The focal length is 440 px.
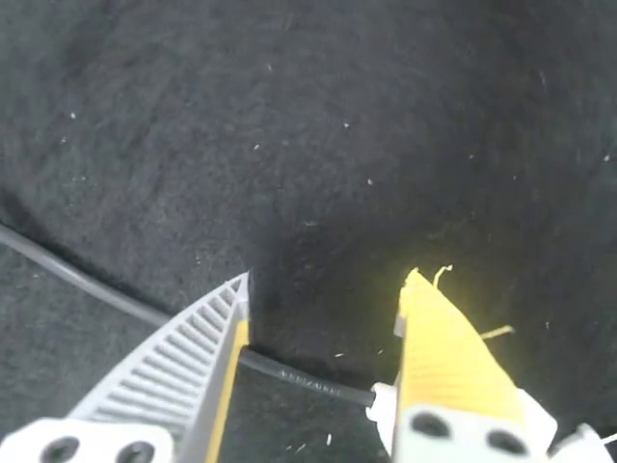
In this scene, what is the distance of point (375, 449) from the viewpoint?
156 millimetres

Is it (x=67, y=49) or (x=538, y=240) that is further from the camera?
(x=538, y=240)

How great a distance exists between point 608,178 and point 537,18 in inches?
2.35

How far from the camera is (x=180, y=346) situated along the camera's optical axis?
0.311 ft

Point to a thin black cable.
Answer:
[299,378]

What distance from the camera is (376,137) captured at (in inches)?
5.17

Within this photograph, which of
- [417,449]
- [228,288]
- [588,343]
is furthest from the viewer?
[588,343]

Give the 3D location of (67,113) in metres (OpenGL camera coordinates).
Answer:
(-0.062, 0.030, -0.120)

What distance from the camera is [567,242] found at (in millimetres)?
152

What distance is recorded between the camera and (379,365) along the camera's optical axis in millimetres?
148

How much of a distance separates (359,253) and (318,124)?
1.64 inches

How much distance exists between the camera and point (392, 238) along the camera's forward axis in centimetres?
13.9

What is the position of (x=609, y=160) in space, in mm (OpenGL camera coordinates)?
(105, 22, -148)

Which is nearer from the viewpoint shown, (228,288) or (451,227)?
(228,288)

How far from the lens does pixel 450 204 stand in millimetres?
139

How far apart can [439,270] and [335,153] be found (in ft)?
0.17

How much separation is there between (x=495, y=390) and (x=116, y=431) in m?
0.07

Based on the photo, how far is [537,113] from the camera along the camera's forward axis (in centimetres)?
13.9
